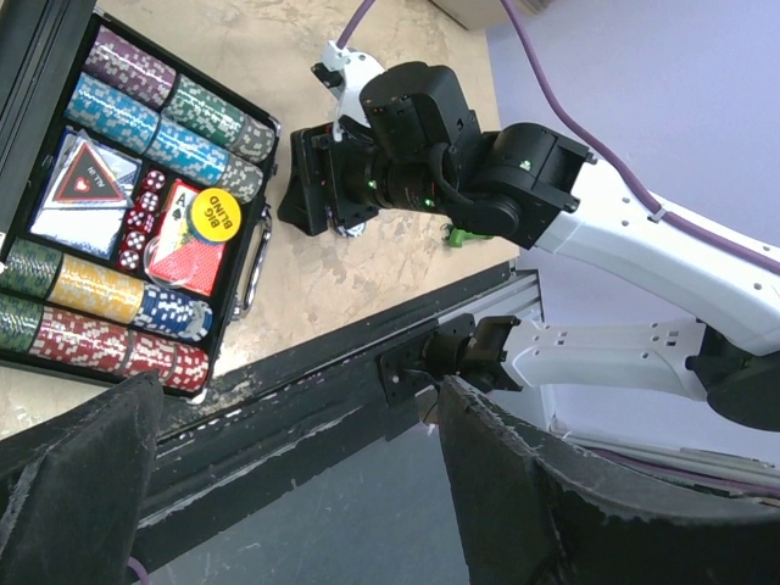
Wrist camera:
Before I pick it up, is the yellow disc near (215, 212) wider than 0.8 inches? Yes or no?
yes
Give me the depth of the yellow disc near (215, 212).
19.2 inches
